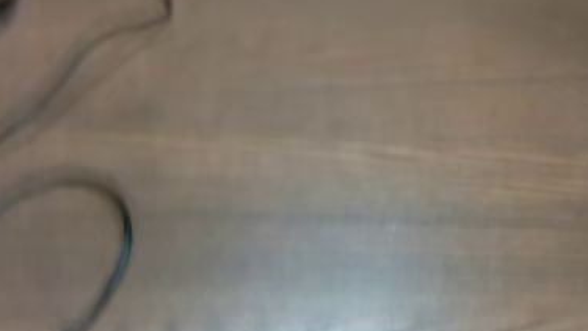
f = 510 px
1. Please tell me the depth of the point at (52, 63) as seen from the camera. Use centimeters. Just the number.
46.6
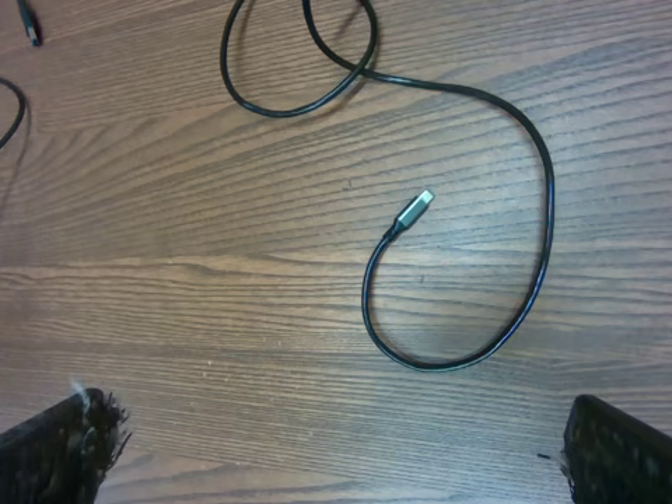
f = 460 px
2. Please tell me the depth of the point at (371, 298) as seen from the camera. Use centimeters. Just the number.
32.4
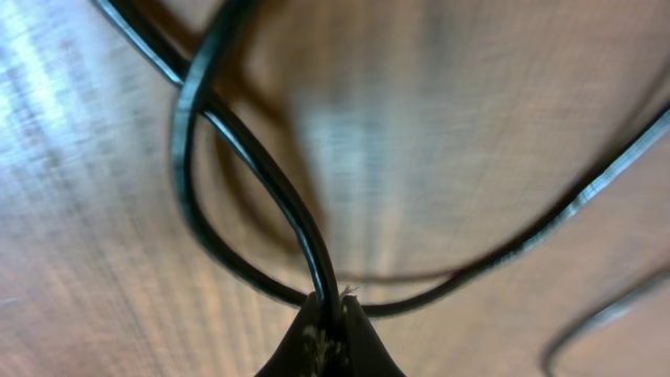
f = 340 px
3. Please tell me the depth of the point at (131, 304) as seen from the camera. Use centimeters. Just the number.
10.5
